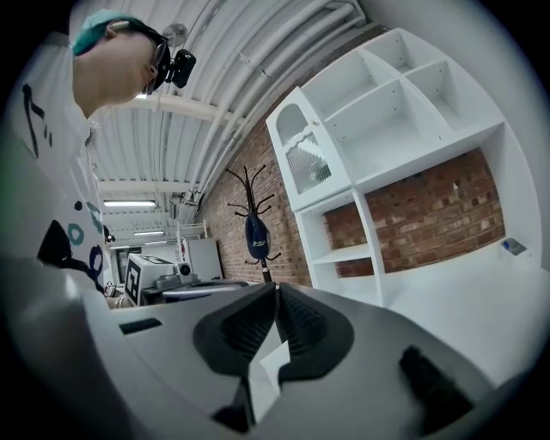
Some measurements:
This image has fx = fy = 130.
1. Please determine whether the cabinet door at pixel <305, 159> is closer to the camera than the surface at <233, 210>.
Yes
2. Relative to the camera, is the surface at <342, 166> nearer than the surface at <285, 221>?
Yes
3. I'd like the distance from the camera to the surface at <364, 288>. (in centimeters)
Around 56.3 cm
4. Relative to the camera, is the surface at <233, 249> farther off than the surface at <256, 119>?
Yes
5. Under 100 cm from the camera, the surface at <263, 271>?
Yes
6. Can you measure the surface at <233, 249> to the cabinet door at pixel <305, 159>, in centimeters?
Around 168.5 cm
